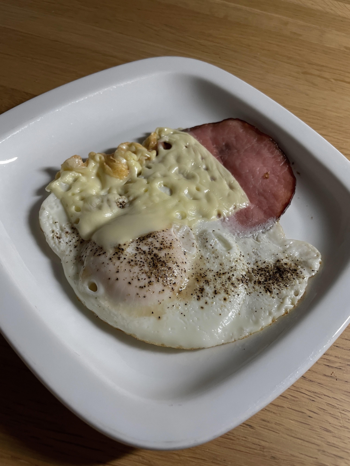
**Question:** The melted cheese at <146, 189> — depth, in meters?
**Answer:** Somewhere near 0.247 m.

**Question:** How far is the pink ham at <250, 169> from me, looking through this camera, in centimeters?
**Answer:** About 27.1 cm from the camera.

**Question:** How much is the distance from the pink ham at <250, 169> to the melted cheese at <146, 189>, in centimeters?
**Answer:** About 6.3 cm.

